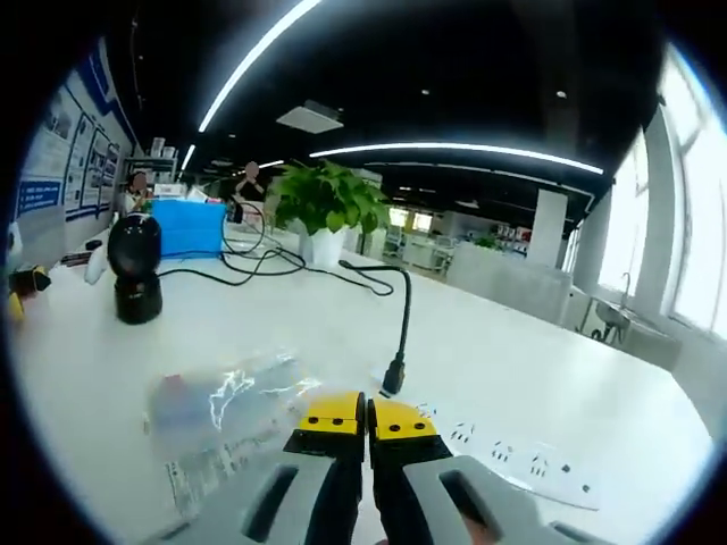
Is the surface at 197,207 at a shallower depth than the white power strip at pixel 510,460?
no
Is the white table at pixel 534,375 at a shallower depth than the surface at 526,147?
yes
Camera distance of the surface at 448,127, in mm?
Estimated at 3010 millimetres.
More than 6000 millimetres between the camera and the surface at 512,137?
no
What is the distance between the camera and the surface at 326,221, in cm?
Maybe 59.0 centimetres.
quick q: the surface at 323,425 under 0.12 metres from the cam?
yes
